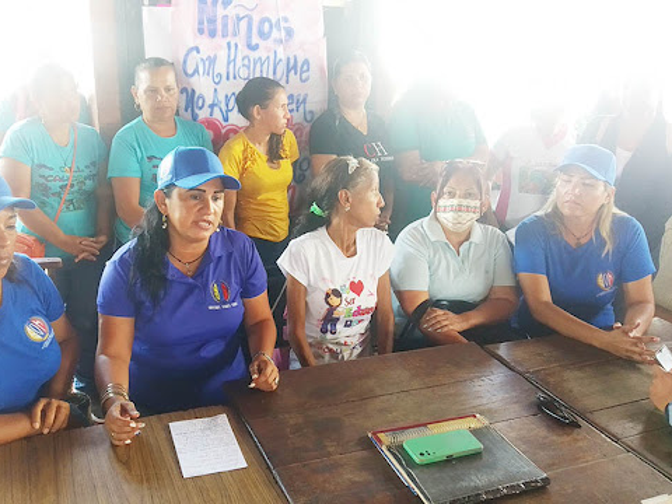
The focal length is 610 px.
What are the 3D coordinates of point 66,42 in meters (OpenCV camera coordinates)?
(-1.47, -1.14, 3.23)

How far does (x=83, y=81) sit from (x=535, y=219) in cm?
242

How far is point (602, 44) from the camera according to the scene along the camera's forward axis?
5.04m

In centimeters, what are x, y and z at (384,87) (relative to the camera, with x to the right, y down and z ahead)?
(29, -99, 369)

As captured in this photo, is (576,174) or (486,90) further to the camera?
(486,90)

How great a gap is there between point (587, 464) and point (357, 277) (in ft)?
3.90

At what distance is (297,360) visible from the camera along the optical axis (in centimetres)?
263

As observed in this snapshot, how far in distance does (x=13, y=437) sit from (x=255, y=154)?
1835mm

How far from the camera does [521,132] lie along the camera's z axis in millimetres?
3429

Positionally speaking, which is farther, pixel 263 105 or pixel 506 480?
pixel 263 105

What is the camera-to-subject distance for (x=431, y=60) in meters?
3.59

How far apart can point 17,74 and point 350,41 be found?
1.83 m

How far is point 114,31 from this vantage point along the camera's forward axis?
114 inches

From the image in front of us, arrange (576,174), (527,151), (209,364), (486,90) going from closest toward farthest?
(209,364), (576,174), (527,151), (486,90)

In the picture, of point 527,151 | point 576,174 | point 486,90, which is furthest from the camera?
point 486,90

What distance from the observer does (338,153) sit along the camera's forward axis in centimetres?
325

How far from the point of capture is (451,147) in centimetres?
349

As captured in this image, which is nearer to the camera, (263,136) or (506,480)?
(506,480)

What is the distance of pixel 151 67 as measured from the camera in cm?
275

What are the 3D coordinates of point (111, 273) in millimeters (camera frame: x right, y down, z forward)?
(-740, 71, 1963)

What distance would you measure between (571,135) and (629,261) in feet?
5.24

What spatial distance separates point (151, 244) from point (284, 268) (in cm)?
63

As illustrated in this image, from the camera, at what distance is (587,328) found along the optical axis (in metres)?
2.28
